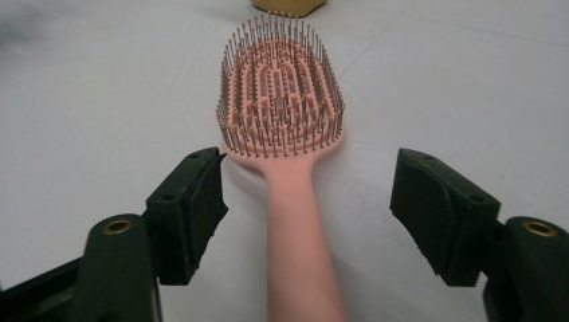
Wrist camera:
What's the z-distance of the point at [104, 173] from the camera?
16.9 cm, roughly.
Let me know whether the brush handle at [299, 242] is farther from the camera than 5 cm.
yep
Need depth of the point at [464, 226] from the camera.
It's about 7.1 cm away.
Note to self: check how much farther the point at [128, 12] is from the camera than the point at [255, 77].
It's 12.7 cm farther away.
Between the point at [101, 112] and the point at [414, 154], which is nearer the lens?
The point at [414, 154], by the look of it.
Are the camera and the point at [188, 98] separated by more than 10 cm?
yep
